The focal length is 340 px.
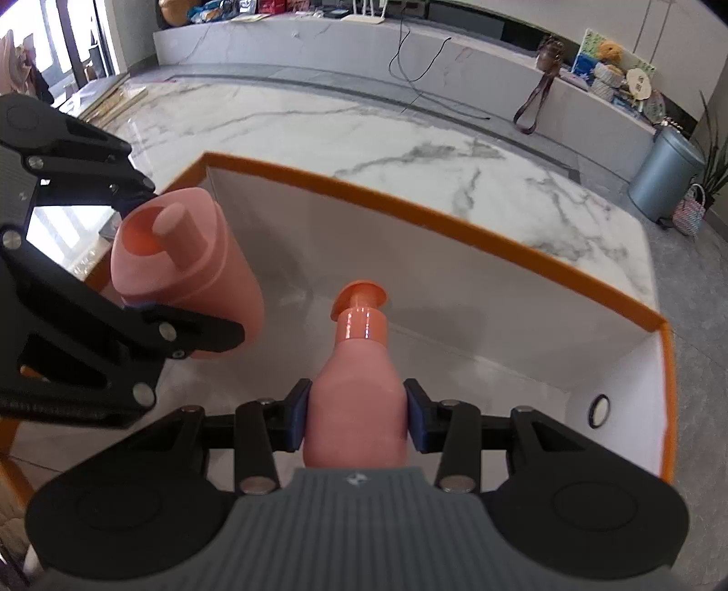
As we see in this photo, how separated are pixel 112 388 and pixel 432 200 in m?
0.332

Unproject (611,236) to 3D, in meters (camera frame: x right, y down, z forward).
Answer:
(0.322, -0.090, 0.341)

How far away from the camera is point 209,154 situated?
17.9 centimetres

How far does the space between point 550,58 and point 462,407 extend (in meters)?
1.641

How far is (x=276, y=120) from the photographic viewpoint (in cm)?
42.2

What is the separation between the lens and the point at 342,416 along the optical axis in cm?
11.5

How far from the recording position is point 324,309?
0.257 metres

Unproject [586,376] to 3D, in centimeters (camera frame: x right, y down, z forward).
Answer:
(16.3, 5.0, 20.1)

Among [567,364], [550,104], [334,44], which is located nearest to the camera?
[567,364]

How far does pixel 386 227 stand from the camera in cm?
17.7

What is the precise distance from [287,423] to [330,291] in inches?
6.19

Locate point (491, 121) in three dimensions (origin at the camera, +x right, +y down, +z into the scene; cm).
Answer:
(60.1, -84.1, 130.0)

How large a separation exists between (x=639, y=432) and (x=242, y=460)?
0.192 meters

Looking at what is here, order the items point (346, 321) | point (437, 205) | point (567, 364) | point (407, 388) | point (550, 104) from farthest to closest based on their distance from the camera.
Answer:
point (550, 104)
point (437, 205)
point (567, 364)
point (346, 321)
point (407, 388)

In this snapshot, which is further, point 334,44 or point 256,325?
point 334,44

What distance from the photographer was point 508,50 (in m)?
1.178

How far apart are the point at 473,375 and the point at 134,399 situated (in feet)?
0.712

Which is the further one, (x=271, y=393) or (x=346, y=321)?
(x=271, y=393)

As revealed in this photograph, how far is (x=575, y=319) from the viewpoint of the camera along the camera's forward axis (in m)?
0.168

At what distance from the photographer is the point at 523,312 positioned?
0.184 meters

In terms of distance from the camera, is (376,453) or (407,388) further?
(407,388)

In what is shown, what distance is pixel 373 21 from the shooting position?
1216mm

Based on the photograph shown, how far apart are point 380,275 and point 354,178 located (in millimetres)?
185
